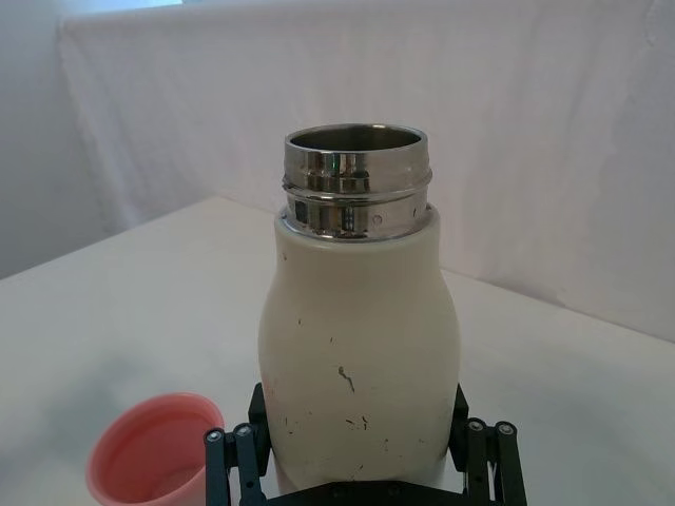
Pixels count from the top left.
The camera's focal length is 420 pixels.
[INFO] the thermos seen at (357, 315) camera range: 11.0 centimeters.
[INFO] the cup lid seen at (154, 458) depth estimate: 24.9 centimeters.
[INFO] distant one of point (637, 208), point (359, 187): Point (637, 208).
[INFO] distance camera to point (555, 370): 35.7 centimeters.
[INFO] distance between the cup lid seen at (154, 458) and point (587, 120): 40.2 centimeters.
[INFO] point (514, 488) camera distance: 12.9 centimeters.
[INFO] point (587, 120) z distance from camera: 33.7 centimeters.
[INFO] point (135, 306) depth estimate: 47.2 centimeters.
